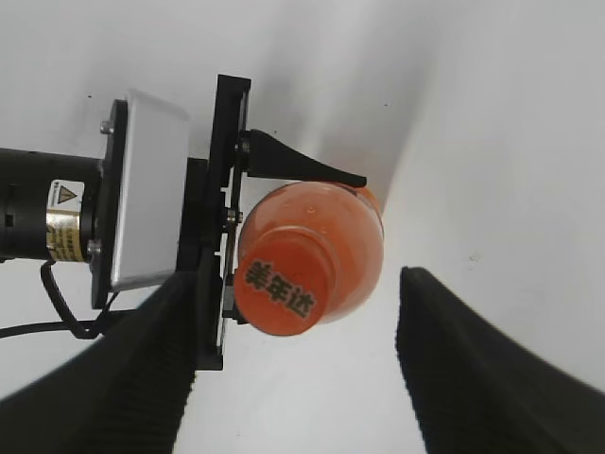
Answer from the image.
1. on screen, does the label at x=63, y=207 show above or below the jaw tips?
Above
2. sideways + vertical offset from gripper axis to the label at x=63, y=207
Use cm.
Left 11.5 centimeters / down 2.2 centimeters
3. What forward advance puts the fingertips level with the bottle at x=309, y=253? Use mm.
26 millimeters
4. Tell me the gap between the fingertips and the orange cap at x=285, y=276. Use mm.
22 millimeters
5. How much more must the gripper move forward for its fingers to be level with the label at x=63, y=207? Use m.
0.116 meters
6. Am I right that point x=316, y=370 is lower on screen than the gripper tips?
Yes
